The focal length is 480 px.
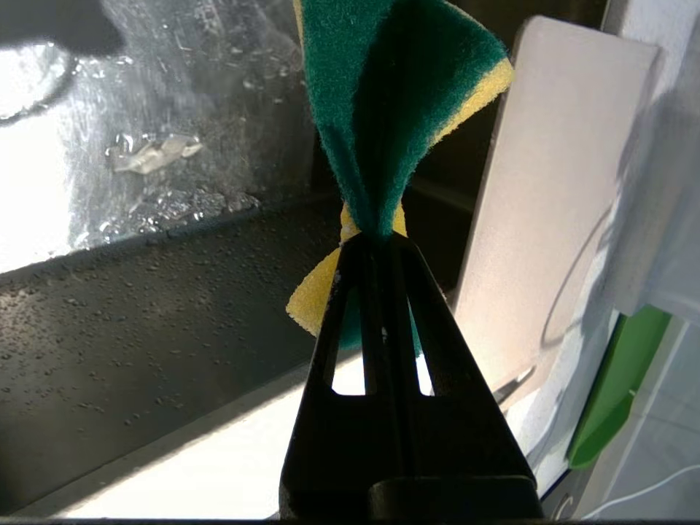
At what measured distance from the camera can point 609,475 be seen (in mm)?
1132

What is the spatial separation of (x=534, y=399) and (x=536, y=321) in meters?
0.161

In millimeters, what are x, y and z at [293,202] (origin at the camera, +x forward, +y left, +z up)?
(483, 58, 61)

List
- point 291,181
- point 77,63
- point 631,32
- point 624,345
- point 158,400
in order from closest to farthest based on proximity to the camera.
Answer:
point 158,400 < point 77,63 < point 631,32 < point 291,181 < point 624,345

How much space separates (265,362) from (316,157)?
10.19 inches

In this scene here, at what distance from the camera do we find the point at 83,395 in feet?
0.851

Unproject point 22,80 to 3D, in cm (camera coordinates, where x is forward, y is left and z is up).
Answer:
(30.6, 21.5, 12.0)

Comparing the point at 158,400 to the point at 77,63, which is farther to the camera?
the point at 77,63

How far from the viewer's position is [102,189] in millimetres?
361

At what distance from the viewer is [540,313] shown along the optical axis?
48.8cm

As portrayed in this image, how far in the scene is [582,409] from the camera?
0.790m

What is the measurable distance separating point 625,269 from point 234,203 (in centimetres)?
42.9

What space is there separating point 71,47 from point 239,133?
14.1cm

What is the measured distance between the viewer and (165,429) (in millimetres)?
246

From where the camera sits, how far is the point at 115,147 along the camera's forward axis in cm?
35.7

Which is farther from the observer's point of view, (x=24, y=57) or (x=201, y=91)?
(x=201, y=91)

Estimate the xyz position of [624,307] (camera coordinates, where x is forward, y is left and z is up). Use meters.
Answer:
(0.552, -0.316, -0.052)

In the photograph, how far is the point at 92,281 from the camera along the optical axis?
0.349 m

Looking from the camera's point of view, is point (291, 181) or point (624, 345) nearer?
point (291, 181)

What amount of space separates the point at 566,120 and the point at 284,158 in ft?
0.812

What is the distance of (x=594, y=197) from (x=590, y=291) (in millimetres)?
152

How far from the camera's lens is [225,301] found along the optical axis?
34.3 cm

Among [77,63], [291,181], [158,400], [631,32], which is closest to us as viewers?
[158,400]
